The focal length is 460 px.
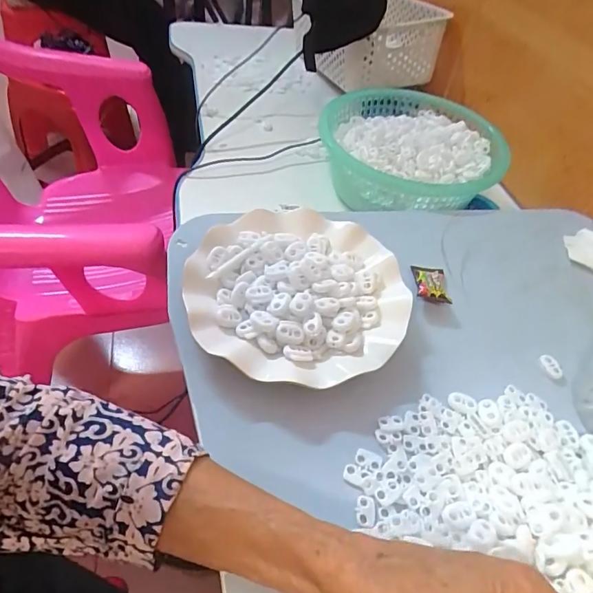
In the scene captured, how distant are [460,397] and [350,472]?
10.8 cm

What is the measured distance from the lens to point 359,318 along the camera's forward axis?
0.370 m

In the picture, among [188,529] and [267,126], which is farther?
[267,126]

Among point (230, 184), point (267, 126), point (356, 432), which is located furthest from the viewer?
point (267, 126)

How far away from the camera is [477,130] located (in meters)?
0.625

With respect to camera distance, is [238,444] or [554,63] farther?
[554,63]

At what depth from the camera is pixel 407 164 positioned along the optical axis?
579 mm

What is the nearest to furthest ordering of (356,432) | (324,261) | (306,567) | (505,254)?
(306,567) → (356,432) → (324,261) → (505,254)

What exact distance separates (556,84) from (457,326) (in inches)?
26.95

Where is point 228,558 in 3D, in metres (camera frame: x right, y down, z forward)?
(-0.035, 0.135, 0.236)

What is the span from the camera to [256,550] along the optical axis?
0.229 meters

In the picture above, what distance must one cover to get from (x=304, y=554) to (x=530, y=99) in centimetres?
91.3

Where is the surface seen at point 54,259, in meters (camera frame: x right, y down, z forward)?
(-0.296, -0.045, 0.558)

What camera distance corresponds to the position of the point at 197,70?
3.329 ft

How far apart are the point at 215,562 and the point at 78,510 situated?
0.082 metres

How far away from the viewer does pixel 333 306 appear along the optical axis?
364 mm

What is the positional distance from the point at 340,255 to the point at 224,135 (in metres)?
0.371

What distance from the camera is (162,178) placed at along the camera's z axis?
1.087 meters

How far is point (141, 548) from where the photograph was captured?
0.817 feet

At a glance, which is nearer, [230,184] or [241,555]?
[241,555]

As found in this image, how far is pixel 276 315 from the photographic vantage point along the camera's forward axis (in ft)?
1.154

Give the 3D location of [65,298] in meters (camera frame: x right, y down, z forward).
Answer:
(-0.384, 0.003, 0.757)

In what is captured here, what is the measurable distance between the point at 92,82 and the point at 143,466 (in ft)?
2.888
